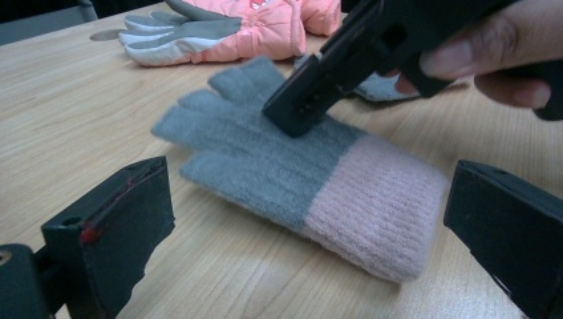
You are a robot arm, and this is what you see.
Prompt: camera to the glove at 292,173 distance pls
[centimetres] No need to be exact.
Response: 15 cm.

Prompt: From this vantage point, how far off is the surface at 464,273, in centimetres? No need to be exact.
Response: 13 cm.

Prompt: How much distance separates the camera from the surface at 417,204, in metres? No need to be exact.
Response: 0.14 m.

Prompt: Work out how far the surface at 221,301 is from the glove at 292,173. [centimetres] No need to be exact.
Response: 7 cm.

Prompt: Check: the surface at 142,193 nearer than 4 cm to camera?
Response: No.

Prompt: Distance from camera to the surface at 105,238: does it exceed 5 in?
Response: No.

